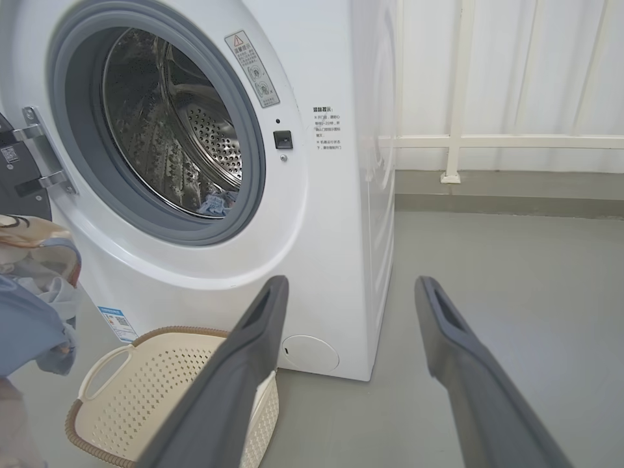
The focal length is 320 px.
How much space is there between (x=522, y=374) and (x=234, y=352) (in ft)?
2.101

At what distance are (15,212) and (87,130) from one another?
0.147 m

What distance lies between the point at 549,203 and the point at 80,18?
119.9cm

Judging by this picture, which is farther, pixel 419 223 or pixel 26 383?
pixel 419 223

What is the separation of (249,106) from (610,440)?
0.680 meters

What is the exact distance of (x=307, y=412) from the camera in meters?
0.540

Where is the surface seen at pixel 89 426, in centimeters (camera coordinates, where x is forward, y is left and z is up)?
(47.4, 31.9, -27.6)

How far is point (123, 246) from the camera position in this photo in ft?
1.845

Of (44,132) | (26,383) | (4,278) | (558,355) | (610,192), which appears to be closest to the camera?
(4,278)

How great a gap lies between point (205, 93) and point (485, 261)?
800 mm

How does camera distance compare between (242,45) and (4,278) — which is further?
(242,45)

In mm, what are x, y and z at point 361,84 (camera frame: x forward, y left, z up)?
(324, -51, 153)

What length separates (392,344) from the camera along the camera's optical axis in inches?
24.76

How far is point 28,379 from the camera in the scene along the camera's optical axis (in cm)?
69.6

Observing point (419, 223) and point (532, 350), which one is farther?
point (419, 223)

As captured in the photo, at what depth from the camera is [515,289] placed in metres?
0.714

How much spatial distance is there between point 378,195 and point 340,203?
0.141m

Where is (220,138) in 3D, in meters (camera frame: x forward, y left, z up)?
(0.767, 0.211, 0.222)

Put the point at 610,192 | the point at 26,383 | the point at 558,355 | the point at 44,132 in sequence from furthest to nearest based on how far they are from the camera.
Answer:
the point at 610,192, the point at 26,383, the point at 558,355, the point at 44,132

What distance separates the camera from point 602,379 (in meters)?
0.495

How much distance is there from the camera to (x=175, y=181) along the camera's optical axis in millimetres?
653

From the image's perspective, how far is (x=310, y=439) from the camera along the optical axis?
1.641ft

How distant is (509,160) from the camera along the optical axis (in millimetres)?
1102
